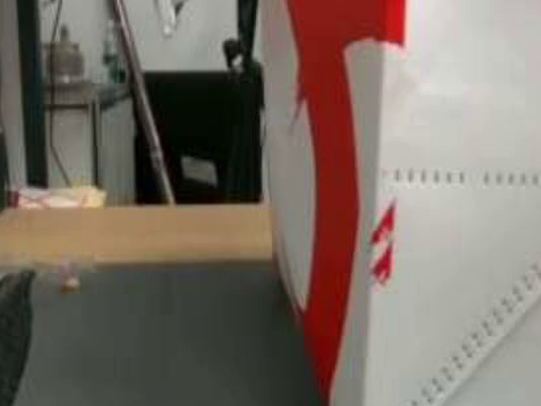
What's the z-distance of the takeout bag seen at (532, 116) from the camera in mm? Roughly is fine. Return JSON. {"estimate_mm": 227}
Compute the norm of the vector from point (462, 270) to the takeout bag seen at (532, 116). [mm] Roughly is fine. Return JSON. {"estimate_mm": 46}
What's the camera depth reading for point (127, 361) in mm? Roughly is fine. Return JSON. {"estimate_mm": 370}
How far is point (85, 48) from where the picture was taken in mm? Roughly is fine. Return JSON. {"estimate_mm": 2570}
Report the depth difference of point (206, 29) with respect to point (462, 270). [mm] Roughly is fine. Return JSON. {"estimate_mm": 2425}
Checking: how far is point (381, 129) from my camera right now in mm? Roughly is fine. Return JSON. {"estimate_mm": 223}
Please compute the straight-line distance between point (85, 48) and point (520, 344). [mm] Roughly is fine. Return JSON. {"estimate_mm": 2534}
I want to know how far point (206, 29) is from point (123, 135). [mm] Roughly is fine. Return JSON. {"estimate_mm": 516}
